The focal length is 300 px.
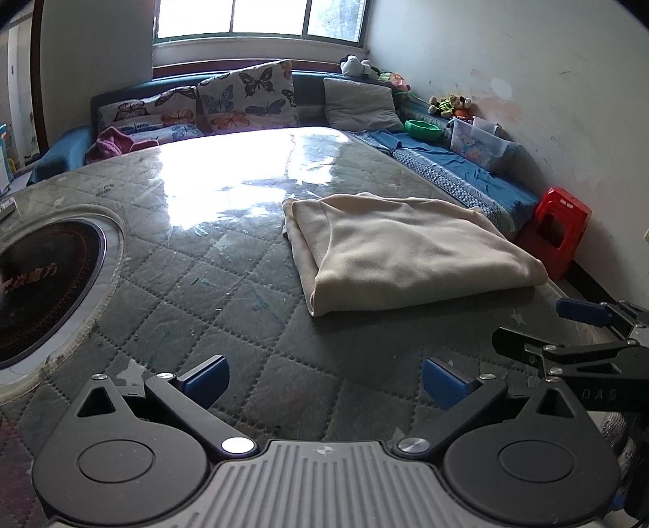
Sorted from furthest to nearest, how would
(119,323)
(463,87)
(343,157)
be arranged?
(463,87)
(343,157)
(119,323)

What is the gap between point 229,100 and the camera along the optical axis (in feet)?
4.92

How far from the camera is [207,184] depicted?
377 mm

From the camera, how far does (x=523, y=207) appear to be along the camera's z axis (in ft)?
4.37

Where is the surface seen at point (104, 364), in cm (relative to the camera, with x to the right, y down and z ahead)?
(-16.3, 5.8, 17.3)

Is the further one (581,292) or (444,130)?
(444,130)

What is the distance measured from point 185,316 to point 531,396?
0.747ft

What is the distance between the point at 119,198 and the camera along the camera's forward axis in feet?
1.10

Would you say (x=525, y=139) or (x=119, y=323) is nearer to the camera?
(x=119, y=323)

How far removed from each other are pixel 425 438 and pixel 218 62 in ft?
8.17

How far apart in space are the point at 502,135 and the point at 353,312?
207.8 centimetres

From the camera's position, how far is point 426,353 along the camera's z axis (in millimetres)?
225

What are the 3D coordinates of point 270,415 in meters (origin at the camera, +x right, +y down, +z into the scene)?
(-0.034, 0.081, 0.175)

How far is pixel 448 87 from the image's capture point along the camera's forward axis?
74.43 inches

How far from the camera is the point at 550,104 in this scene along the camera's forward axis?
1.25 metres

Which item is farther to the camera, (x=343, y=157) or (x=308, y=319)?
(x=343, y=157)

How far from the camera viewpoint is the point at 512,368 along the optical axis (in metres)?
0.22

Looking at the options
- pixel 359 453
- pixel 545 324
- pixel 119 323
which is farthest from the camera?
pixel 545 324

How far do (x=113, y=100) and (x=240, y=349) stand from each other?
192.3cm

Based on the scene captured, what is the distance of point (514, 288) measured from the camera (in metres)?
0.30

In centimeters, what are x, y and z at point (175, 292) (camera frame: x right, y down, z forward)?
(-12.7, 0.6, 23.4)

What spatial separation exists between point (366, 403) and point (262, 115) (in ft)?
6.17

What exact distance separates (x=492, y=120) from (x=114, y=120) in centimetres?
244.8
